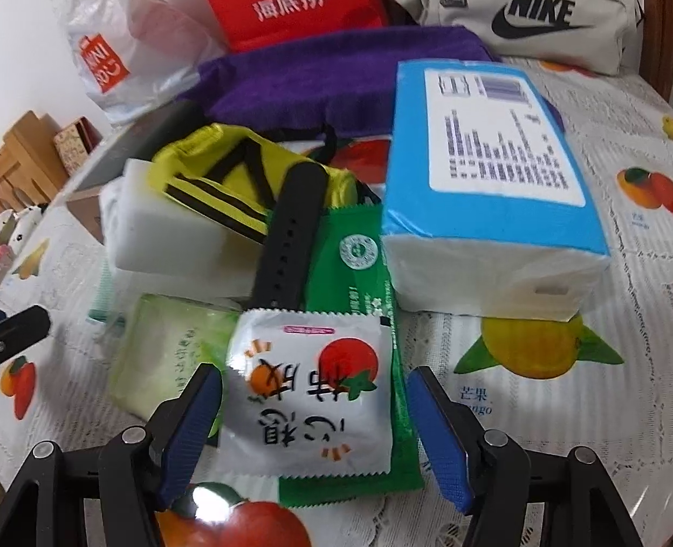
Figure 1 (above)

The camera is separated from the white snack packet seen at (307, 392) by 11.0 cm.
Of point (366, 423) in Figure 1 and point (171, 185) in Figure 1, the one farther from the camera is point (171, 185) in Figure 1.
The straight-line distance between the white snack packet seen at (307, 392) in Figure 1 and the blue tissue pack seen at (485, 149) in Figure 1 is 11.9 cm.
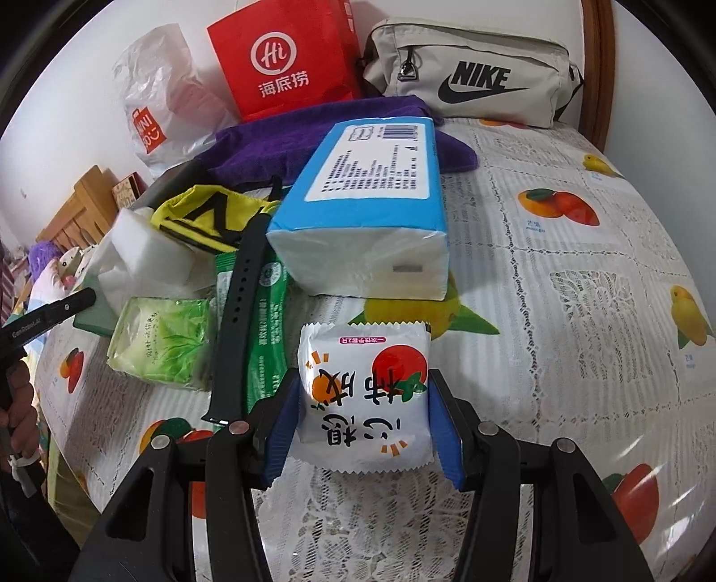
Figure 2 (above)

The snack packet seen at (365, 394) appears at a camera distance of 10.2 cm.
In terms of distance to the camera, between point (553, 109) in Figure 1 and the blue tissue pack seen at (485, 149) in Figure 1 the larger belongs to point (553, 109) in Figure 1.
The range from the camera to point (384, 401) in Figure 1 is 11.1 cm.
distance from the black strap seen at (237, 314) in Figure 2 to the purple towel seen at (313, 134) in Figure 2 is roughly 33.5 cm
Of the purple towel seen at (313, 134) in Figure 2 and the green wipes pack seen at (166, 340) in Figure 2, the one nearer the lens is the green wipes pack.
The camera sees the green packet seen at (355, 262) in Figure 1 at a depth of 14.1 cm.
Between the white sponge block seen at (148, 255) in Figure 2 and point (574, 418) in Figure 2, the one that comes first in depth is point (574, 418) in Figure 2.
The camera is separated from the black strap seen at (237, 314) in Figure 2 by 14.5 cm.
